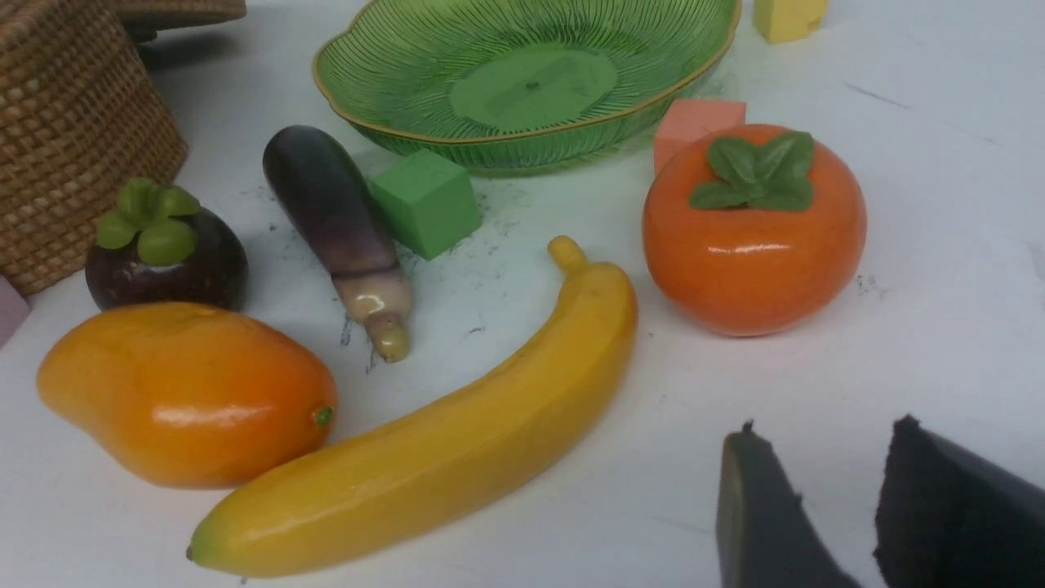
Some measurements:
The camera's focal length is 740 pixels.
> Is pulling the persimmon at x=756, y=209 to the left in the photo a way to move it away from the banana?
No
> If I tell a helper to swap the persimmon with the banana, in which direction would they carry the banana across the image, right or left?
Right
